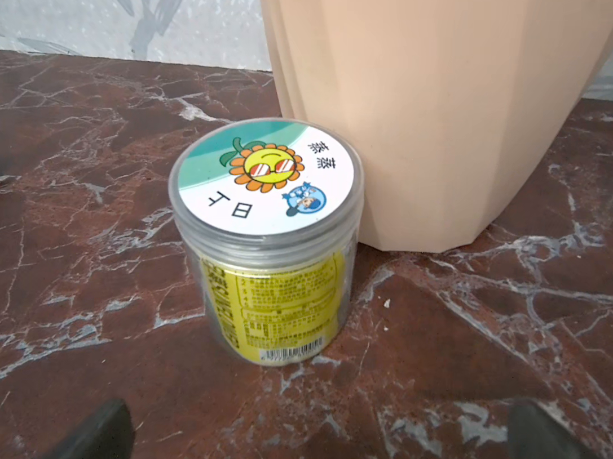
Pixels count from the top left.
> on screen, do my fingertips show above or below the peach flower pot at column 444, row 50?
below
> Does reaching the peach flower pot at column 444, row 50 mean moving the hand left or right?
right
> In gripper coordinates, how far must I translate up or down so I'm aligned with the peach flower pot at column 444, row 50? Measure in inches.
up: 2.7 inches
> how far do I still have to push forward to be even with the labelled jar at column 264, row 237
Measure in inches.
about 2.2 inches
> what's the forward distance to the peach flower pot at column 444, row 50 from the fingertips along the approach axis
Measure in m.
about 0.091 meters
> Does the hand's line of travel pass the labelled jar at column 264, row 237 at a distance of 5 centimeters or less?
yes
